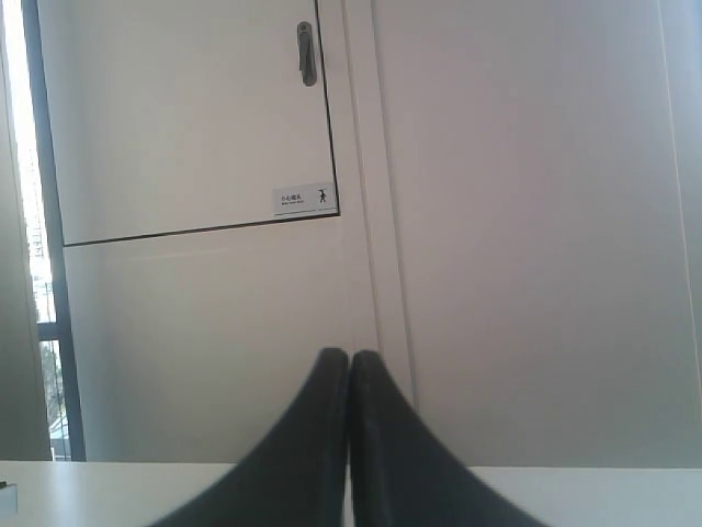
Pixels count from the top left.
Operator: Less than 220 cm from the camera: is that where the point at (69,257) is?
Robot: yes
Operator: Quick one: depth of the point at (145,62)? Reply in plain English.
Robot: Maybe 121.3 cm.
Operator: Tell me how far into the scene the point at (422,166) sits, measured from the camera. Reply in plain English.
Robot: Estimated at 103.1 cm.
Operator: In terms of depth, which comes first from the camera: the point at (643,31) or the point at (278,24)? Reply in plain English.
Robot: Closer: the point at (643,31)
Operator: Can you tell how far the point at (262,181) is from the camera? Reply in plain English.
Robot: Close to 115.7 cm.
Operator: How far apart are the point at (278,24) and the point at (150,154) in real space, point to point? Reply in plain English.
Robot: Just about 40.8 cm.
